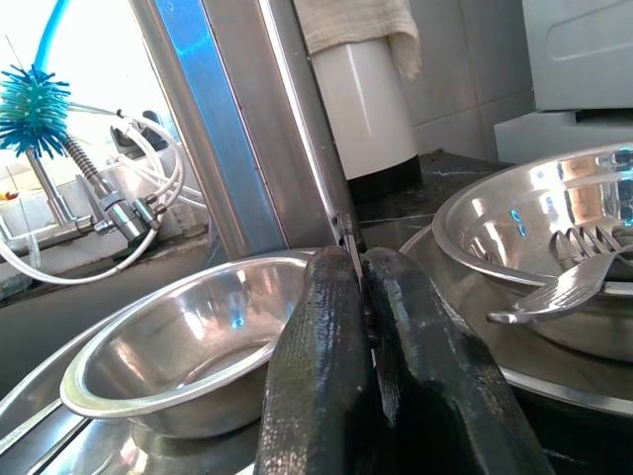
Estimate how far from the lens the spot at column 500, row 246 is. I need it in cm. ~19.0 cm
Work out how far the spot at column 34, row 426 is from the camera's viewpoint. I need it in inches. ~7.0 in
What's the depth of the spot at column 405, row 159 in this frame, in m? ~0.465 m
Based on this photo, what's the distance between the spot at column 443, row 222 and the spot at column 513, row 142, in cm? ~40.1 cm
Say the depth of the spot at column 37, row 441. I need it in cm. ~16.9 cm
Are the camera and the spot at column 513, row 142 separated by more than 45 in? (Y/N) N
